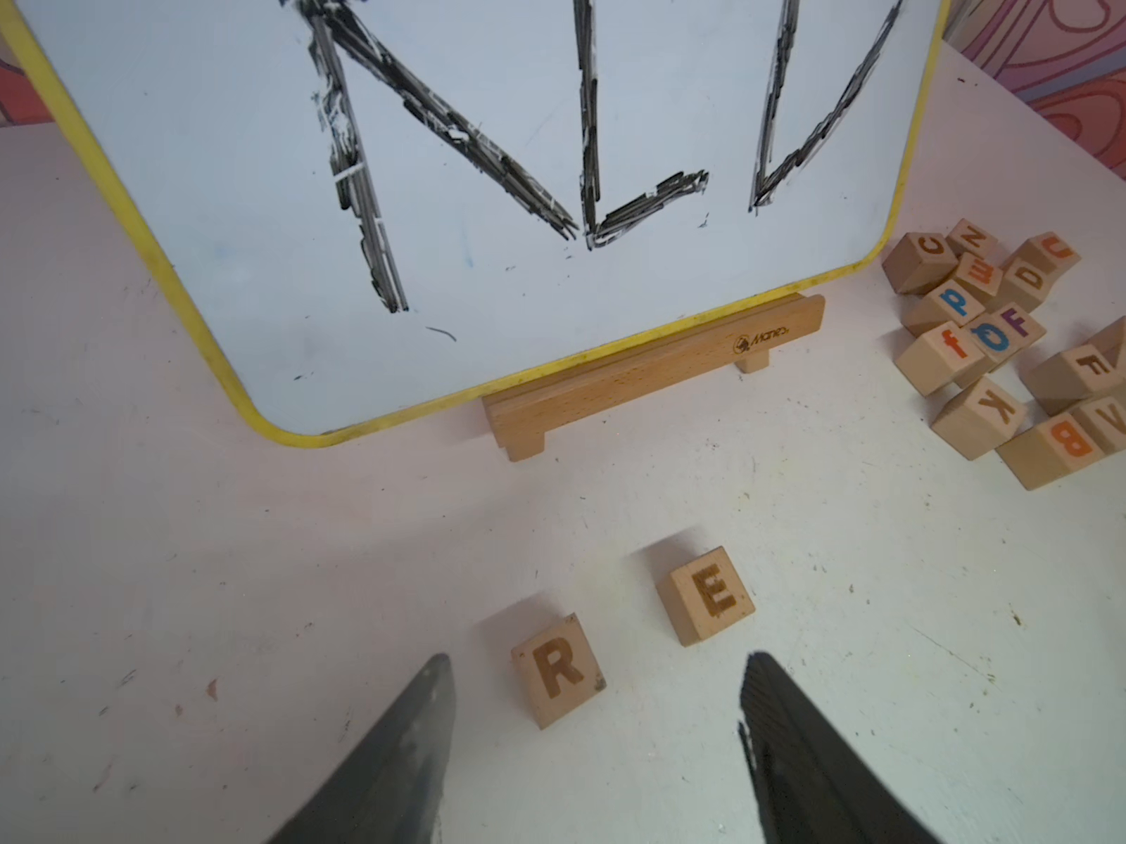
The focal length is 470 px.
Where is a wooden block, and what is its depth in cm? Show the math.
Pixel: (557, 663)
Endpoints: (524, 686), (593, 654)
Apparent span = √((593 − 524)² + (686 − 654)²) = 76 px
Actual span ≈ 2.9 cm
Depth = focal length × actual span / apparent span = 470 × 2.9 / 76 = 17.9 cm
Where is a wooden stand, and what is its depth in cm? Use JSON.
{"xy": [523, 411], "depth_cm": 20.7}
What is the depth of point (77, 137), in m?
0.126
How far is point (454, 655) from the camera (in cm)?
21.0
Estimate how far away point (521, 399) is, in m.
0.208
